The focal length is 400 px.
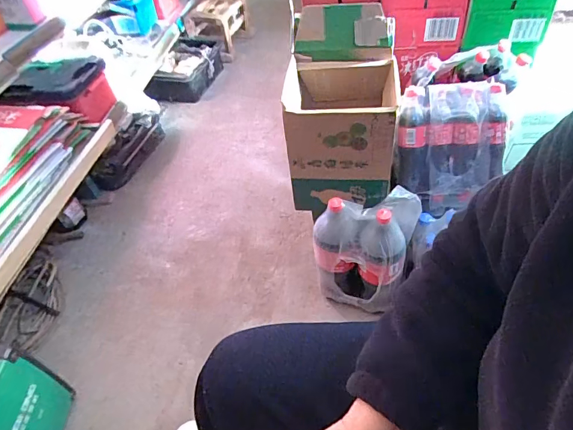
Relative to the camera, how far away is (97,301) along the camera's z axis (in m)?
1.147

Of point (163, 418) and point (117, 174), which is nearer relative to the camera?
point (163, 418)

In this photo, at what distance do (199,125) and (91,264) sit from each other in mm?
693

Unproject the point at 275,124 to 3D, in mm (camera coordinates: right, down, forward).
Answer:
(-39, -360, 1599)

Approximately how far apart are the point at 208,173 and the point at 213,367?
3.300 feet

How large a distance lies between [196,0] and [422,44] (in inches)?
58.36

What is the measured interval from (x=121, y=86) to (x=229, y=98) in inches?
16.99

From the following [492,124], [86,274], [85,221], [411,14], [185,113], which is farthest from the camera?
[185,113]

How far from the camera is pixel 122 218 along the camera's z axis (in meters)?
1.354

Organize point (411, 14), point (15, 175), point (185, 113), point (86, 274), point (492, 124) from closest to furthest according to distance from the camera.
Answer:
point (492, 124), point (411, 14), point (15, 175), point (86, 274), point (185, 113)

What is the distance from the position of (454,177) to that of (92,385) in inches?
37.64

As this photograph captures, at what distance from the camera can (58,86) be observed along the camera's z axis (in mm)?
1233

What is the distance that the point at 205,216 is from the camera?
1.315 m

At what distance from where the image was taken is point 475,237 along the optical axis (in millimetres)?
314

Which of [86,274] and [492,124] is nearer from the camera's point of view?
[492,124]

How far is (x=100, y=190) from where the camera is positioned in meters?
1.384

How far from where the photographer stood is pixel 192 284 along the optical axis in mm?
1149

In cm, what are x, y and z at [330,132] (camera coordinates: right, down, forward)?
(8.8, -16.2, 77.9)

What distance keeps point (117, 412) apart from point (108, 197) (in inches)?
27.74

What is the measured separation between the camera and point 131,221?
134.1 centimetres

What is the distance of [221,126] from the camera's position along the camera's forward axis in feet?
5.380

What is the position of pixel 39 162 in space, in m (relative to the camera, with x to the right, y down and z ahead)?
(-0.610, -0.132, 1.087)
